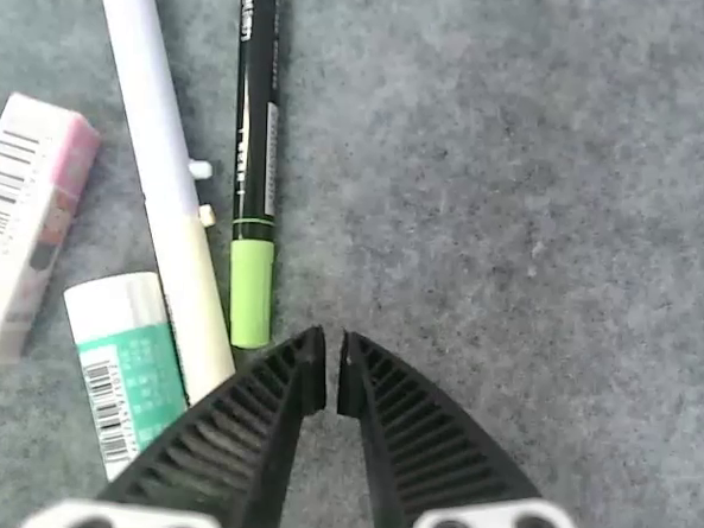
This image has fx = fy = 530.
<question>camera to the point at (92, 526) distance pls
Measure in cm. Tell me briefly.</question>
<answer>Measured from the camera, the point at (92, 526) is 7 centimetres away.</answer>
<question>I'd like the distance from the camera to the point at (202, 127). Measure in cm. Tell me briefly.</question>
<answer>The depth of the point at (202, 127) is 13 centimetres.</answer>
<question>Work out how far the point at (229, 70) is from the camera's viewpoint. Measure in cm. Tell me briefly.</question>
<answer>The point at (229, 70) has a depth from the camera of 14 centimetres.</answer>
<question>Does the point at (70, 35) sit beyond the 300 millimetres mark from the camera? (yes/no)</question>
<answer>No.</answer>
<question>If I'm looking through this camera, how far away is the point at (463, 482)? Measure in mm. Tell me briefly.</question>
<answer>Seen from the camera, the point at (463, 482) lies at a depth of 84 millimetres.</answer>
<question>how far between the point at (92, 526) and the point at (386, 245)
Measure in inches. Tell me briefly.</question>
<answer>The distance of the point at (92, 526) from the point at (386, 245) is about 3 inches.</answer>
